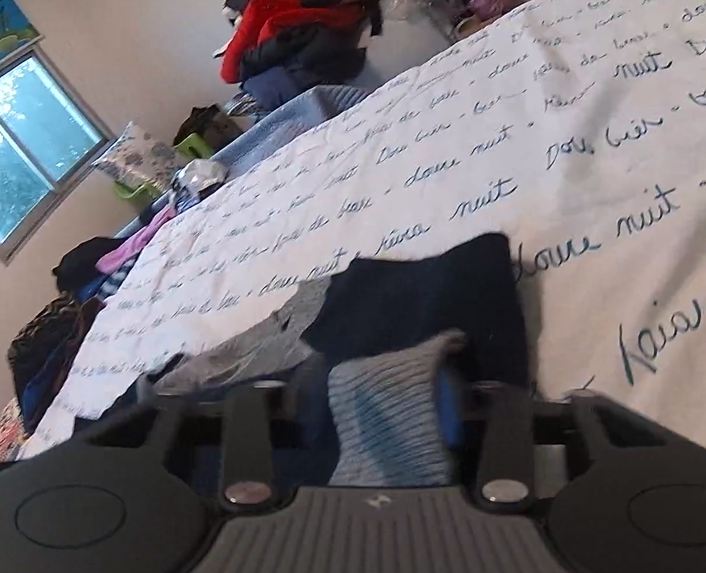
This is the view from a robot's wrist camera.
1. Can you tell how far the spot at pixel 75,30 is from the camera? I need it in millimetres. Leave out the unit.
2224
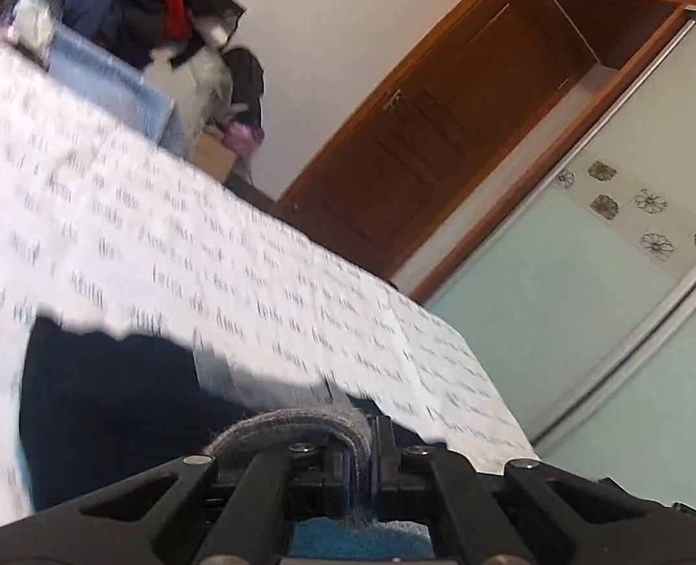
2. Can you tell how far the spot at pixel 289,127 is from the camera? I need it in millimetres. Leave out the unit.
2505
